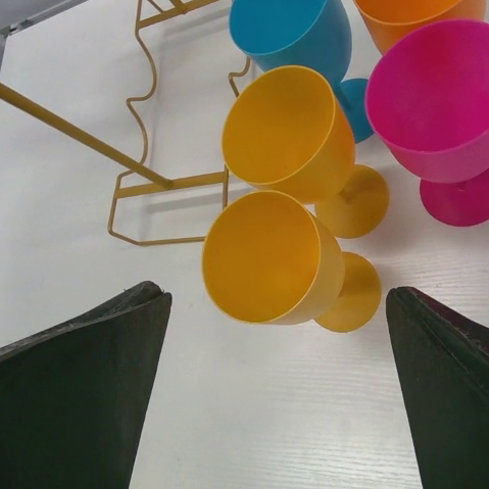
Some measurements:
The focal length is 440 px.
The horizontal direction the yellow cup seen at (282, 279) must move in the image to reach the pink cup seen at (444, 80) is right.
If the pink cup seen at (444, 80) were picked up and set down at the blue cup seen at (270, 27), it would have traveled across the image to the left.
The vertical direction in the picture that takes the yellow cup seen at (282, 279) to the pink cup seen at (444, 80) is up.
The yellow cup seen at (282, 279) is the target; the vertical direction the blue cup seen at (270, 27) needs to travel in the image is down.
